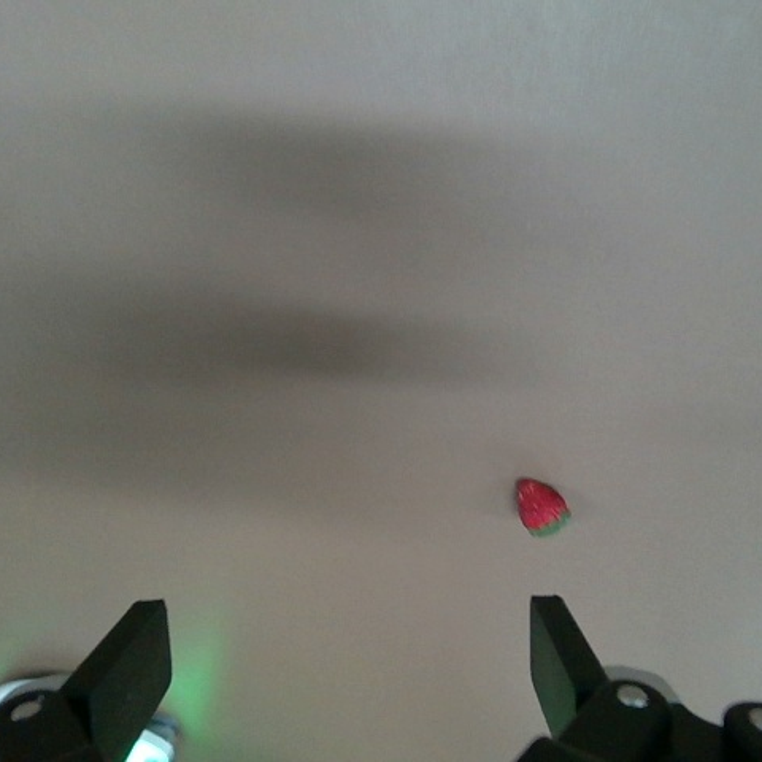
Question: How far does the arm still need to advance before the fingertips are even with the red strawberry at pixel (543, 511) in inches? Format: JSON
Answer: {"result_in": 8.6}

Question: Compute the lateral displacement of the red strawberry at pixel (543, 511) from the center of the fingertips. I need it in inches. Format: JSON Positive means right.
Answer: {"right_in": 4.3}

